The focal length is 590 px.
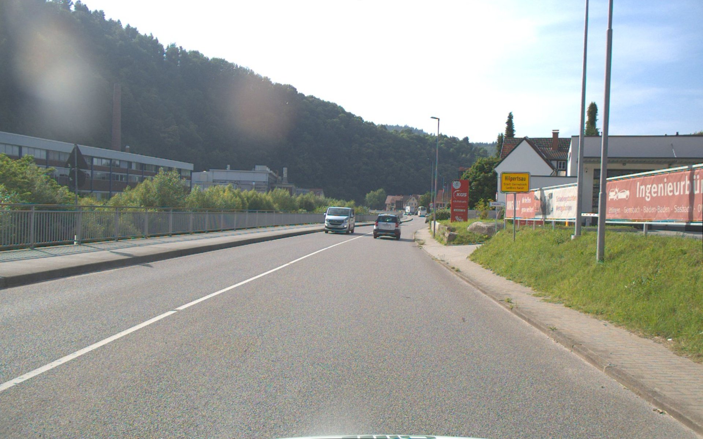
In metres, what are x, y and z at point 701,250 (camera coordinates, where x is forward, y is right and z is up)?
(9.07, 5.28, -0.50)

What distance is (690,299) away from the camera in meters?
7.77

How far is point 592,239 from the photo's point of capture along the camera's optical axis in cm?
1291

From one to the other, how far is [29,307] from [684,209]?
35.5 feet

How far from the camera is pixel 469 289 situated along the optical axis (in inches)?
493

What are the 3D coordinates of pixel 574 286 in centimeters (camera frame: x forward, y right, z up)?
(1105, 405, -127)

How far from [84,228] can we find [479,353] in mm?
16447

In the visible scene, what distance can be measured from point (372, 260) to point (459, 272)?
3.90 metres

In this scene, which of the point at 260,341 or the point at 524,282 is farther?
the point at 524,282

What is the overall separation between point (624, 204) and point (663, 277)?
177 inches

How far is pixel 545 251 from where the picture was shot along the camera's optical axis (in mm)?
14599

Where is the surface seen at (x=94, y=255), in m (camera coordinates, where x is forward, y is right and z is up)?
(14.83, -6.60, -0.93)

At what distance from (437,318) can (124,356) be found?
451 centimetres

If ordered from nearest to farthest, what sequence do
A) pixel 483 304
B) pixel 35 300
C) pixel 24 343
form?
pixel 24 343, pixel 35 300, pixel 483 304

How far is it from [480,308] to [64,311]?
20.4 feet

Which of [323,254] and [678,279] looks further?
[323,254]

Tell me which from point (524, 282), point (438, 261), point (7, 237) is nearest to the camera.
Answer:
point (524, 282)

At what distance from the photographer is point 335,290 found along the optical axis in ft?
37.0

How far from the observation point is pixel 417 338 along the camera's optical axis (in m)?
7.18

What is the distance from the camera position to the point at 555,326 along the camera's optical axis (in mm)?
7906

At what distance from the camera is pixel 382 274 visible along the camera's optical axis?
14.7m

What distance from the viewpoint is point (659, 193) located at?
11505 mm

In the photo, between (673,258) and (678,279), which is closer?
(678,279)
